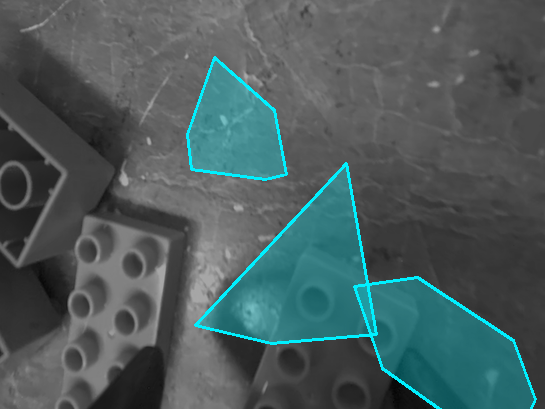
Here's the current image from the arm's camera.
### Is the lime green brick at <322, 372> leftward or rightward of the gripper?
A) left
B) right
B) right

